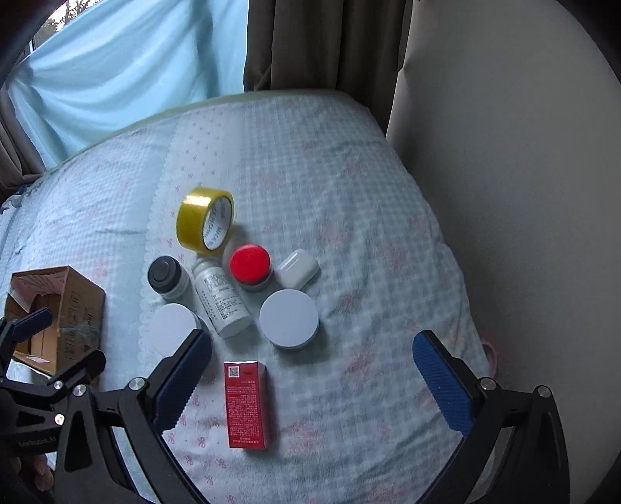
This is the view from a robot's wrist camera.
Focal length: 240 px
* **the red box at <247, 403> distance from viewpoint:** 21.7 cm
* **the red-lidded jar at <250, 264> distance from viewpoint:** 29.2 cm
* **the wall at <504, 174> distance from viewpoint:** 32.0 cm
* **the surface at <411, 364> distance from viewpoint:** 27.1 cm
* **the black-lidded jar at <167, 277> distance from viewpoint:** 27.3 cm
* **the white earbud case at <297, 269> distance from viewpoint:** 31.2 cm
